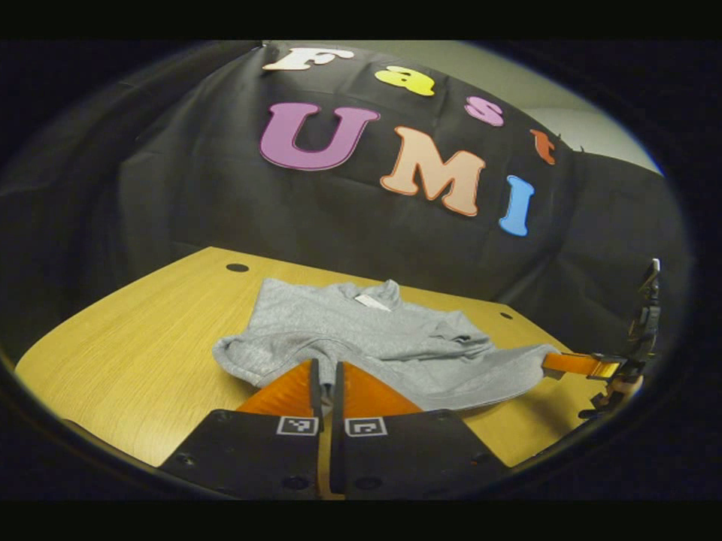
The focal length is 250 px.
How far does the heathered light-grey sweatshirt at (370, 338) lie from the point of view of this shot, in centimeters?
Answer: Around 36.9 cm.
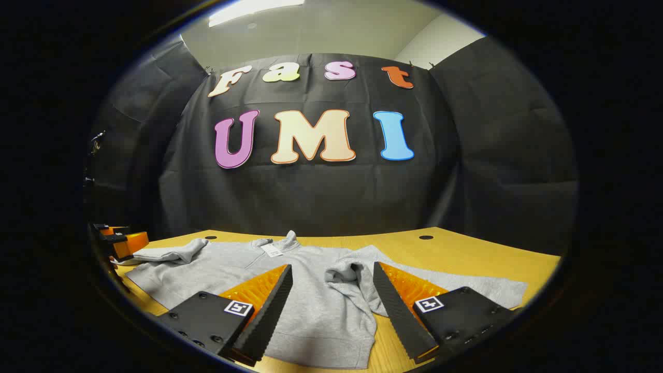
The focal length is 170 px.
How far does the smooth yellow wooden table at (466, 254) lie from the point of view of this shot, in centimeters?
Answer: Around 32.6 cm.
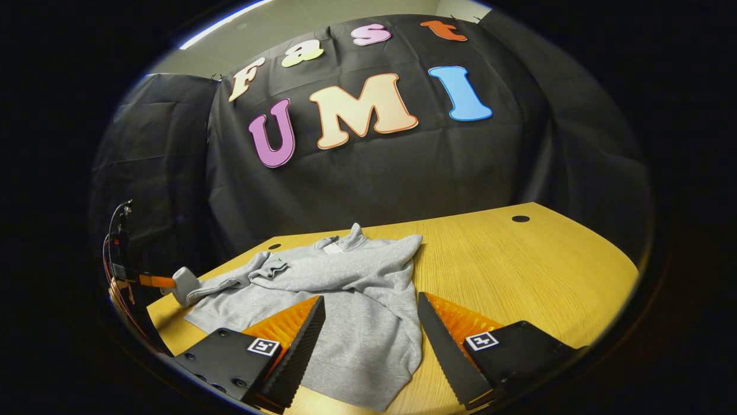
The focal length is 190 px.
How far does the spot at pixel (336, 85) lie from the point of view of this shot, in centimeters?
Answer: Around 60.2 cm.
